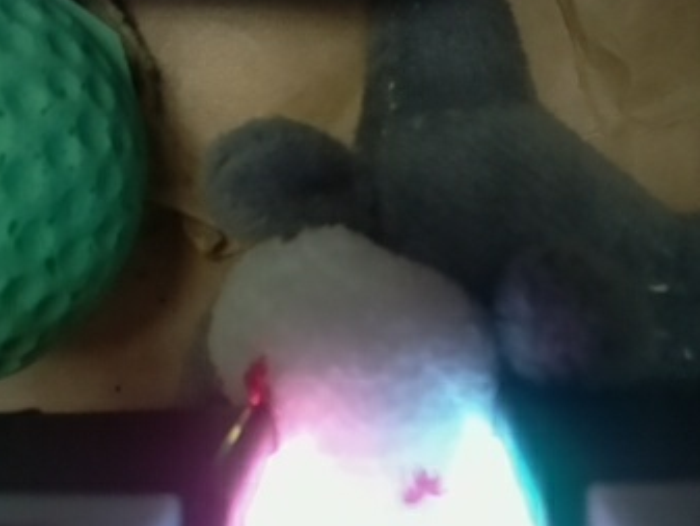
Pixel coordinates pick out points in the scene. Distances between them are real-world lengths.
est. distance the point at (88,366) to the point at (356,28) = 4.2 cm.
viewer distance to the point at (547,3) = 6.5 cm.
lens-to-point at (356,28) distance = 6.4 cm.
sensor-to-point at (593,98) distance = 6.7 cm.
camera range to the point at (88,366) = 6.7 cm.
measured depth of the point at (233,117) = 6.4 cm.
